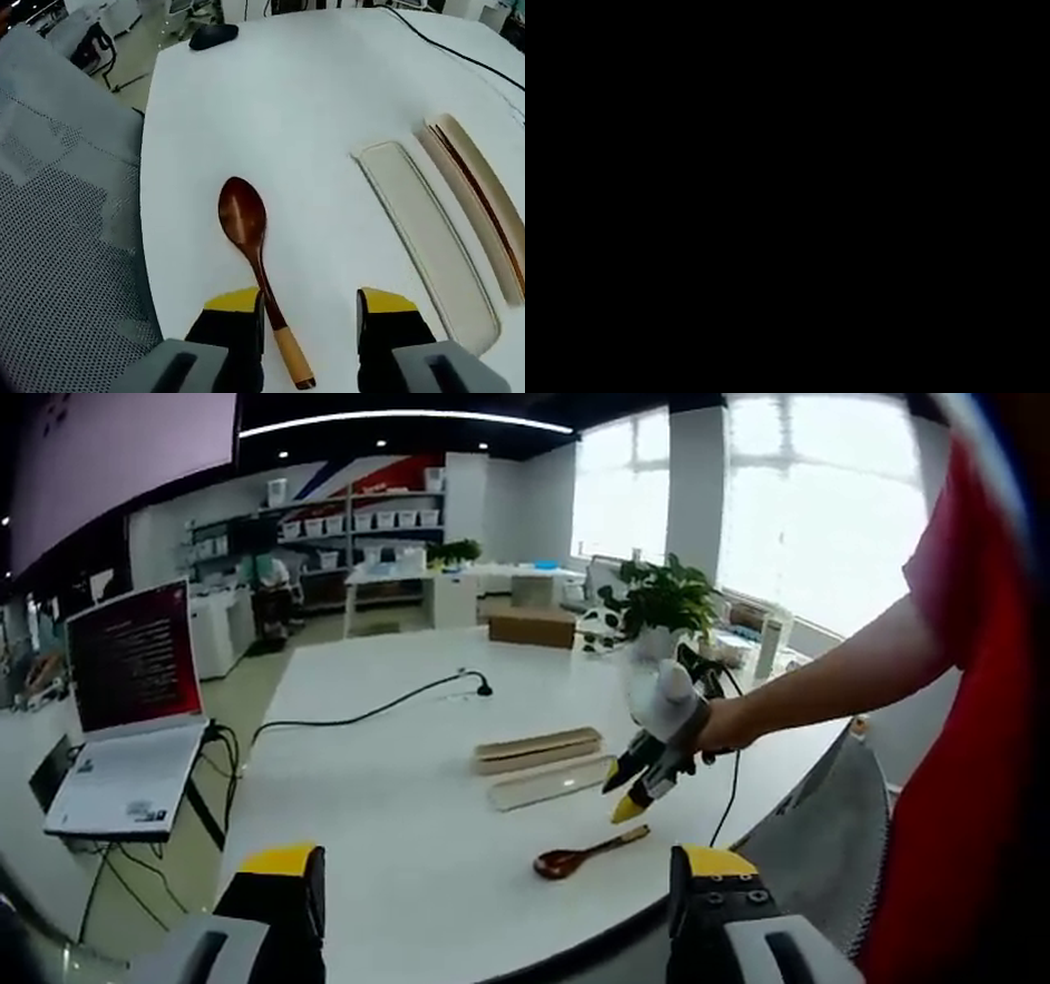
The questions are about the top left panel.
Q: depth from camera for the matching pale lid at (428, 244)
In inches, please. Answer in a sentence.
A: The matching pale lid at (428, 244) is at a depth of 6.5in.
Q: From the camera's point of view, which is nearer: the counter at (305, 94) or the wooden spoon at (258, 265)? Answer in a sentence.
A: In this photo, of the counter at (305, 94) and the wooden spoon at (258, 265), the one closer to the camera is the wooden spoon.
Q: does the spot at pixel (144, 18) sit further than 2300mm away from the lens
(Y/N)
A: Y.
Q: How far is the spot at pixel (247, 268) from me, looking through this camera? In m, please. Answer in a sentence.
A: The spot at pixel (247, 268) lies at roughly 0.187m from the camera.
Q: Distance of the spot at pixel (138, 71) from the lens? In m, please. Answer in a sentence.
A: The range from the camera to the spot at pixel (138, 71) is 1.986m.
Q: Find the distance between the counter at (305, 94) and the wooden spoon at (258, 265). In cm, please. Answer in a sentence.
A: The counter at (305, 94) and the wooden spoon at (258, 265) sit about 21.2cm from each other.
